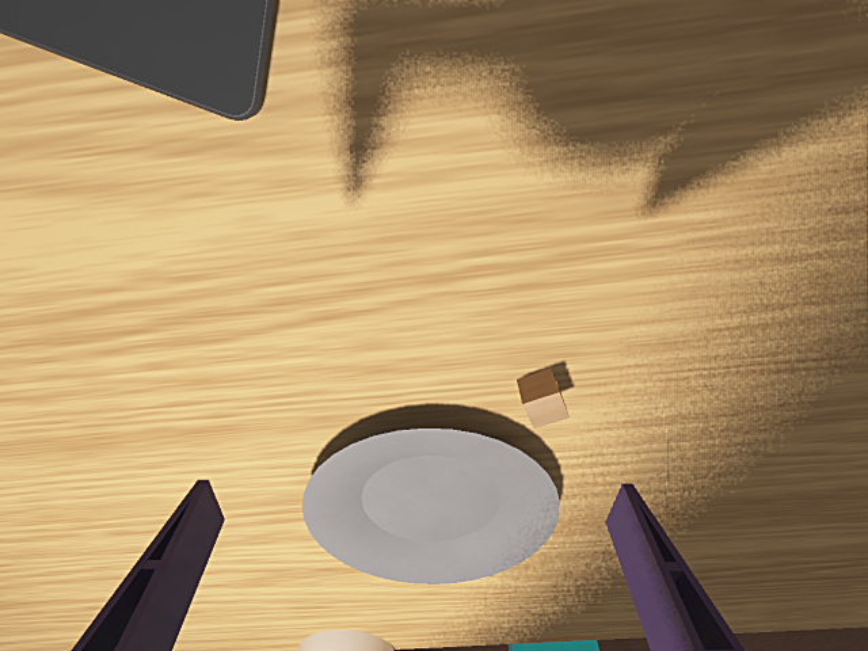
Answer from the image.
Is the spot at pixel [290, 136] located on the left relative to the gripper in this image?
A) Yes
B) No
A
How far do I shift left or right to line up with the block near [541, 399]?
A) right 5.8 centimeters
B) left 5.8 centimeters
A
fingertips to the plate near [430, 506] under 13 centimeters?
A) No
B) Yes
A
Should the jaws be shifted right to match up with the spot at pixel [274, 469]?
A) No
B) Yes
A
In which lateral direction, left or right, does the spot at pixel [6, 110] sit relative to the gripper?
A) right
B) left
B
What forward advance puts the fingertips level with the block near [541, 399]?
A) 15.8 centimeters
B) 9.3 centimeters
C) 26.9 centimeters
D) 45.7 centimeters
B
